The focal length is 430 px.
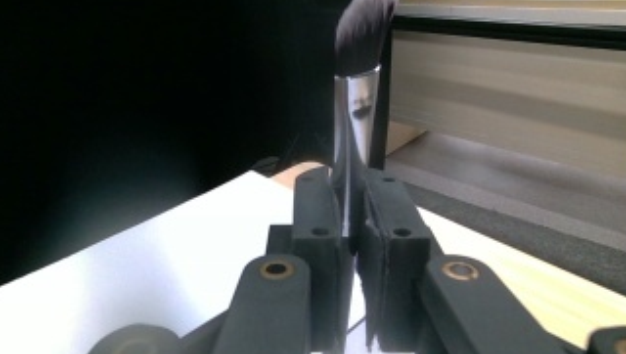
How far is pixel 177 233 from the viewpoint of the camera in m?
0.47

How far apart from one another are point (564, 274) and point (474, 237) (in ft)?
0.29

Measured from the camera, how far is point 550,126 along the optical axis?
129.7cm

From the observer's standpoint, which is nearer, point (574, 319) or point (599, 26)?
point (574, 319)

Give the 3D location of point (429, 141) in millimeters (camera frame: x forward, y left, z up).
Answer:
(2098, -573, 174)

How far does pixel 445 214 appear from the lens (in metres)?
1.59

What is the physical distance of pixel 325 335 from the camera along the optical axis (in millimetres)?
84

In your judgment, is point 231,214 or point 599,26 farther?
point 599,26

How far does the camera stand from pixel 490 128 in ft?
4.75

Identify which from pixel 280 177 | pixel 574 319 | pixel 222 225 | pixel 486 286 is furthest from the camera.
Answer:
pixel 280 177

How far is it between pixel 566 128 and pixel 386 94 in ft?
1.78

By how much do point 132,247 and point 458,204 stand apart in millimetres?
1391

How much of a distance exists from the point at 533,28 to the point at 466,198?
88.0 centimetres

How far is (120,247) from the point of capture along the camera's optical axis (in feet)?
1.52

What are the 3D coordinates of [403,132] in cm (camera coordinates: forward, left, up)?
(203.3, -43.4, 21.5)

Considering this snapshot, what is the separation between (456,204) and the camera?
163.2 cm

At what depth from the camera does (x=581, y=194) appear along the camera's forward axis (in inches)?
62.05

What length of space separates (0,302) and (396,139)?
1778mm

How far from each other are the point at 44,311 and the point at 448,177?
1641 millimetres

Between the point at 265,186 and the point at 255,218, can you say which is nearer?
the point at 255,218

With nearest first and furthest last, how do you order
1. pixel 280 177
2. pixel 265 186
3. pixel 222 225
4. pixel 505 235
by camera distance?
1. pixel 222 225
2. pixel 265 186
3. pixel 280 177
4. pixel 505 235

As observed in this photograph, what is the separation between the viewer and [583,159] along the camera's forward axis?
49.85 inches

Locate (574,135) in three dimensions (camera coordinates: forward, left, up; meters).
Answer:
(1.260, -0.774, 0.122)
